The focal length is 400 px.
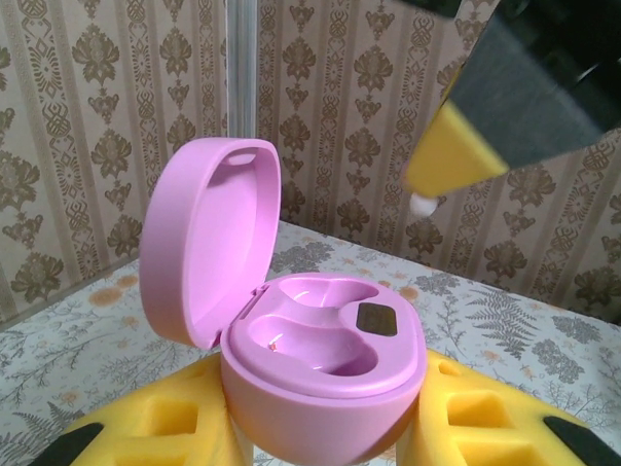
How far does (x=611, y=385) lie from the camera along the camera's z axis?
470 millimetres

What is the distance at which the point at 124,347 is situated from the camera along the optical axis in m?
0.469

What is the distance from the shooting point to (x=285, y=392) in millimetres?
62

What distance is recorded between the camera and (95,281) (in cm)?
60.1

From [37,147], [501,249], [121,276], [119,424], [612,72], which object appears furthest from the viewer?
[501,249]

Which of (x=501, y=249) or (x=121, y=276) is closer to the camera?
(x=121, y=276)

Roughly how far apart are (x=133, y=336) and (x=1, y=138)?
0.898 ft

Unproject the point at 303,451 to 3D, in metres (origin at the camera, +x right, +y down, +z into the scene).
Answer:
(-0.001, 0.037, 0.067)

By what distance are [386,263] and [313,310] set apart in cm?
60.3

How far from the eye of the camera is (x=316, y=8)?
66.4 centimetres

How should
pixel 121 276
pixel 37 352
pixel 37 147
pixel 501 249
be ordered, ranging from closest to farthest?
pixel 37 352 → pixel 37 147 → pixel 121 276 → pixel 501 249

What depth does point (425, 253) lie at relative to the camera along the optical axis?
2.437ft

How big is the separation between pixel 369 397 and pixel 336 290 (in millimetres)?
45

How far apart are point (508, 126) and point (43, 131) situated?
54.2 cm

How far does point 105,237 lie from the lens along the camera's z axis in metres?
0.617

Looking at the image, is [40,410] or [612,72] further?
[40,410]

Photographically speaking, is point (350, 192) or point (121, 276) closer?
point (121, 276)

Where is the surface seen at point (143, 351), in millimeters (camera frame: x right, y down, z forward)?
(-194, 137, 466)

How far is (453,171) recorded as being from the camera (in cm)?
15.7

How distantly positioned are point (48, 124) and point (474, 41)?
0.589m

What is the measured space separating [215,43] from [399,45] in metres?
0.323

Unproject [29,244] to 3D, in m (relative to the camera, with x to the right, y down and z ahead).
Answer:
(-0.365, 0.015, 0.518)

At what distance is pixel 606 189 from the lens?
1.854 feet
